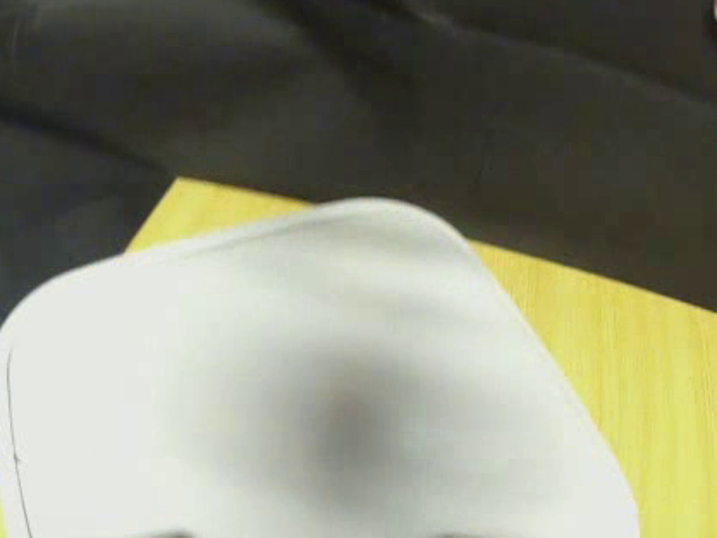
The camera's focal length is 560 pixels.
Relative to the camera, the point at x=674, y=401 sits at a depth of 53.9cm.
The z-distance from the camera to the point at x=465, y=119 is 44.6cm.
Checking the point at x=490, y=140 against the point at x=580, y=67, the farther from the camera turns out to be the point at x=490, y=140.
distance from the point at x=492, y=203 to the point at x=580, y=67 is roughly 19.8cm
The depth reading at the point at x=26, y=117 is 50.5cm.
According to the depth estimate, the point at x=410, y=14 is 36.6cm from the camera.
